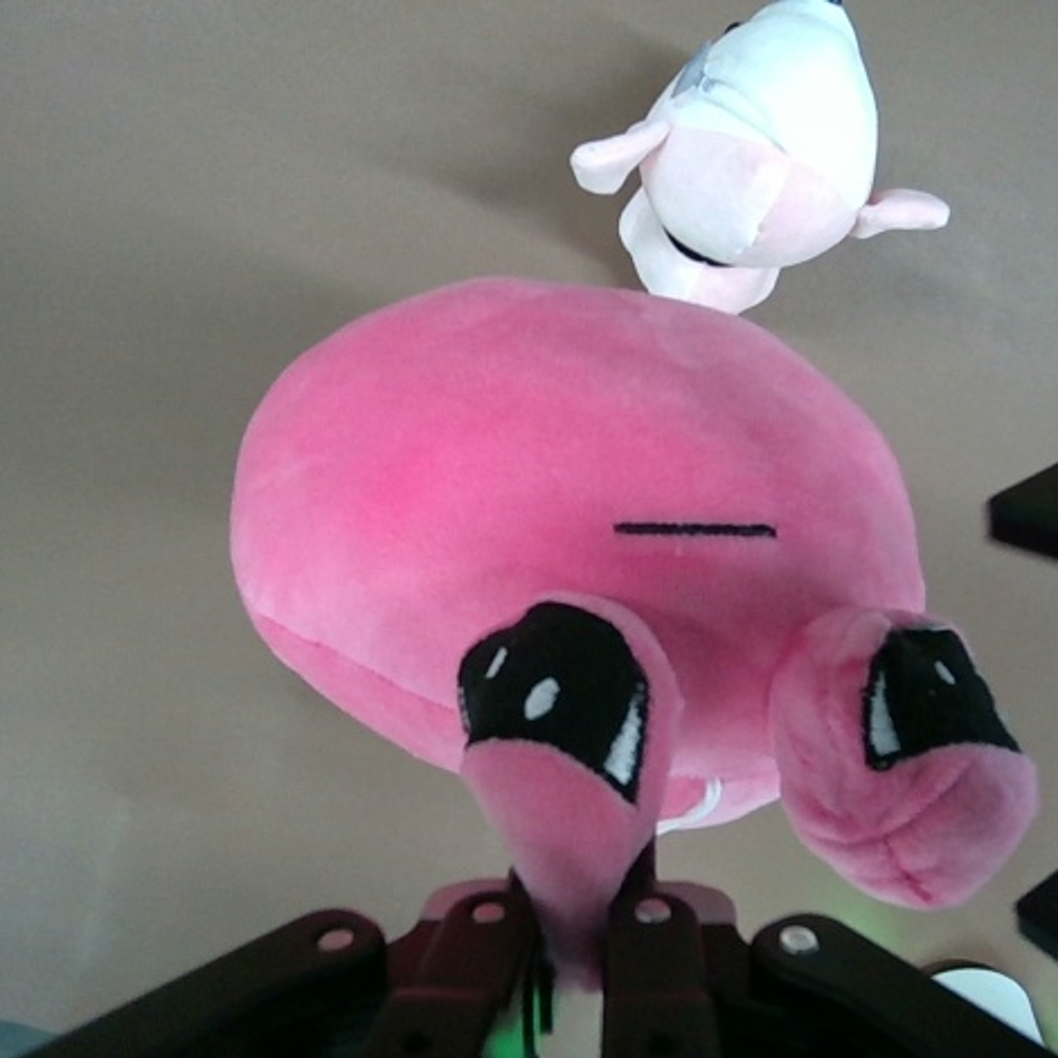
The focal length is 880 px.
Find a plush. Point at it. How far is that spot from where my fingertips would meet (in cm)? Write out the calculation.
Where the fingertips would meet: at (591, 879), depth ≈ 16.4 cm
Plush: at (572, 534), depth ≈ 17.2 cm
Ahead = object depth − fingertip depth = 17.2 − 16.4 = 0.8 cm
Right of the fingertips ≈ -0.4 cm
Down from the fingertips ≈ -6.5 cm
Straight-line distance = √(ahead² + right² + down²) = √(0.8² + (-0.4)² + (-6.5)²) = 6.6 cm
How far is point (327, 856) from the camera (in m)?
0.630
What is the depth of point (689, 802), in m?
0.180
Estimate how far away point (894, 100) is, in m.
0.497
